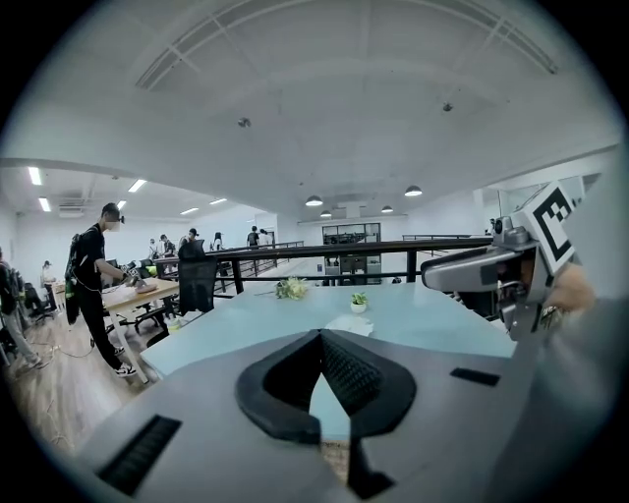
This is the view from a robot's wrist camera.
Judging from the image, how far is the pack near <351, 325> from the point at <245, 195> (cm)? 383.2 cm
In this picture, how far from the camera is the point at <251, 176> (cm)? 324.8 cm
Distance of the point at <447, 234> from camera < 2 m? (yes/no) no
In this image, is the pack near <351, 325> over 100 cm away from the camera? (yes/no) no
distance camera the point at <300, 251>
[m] 1.051 m
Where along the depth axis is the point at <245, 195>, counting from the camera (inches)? 130.6 in
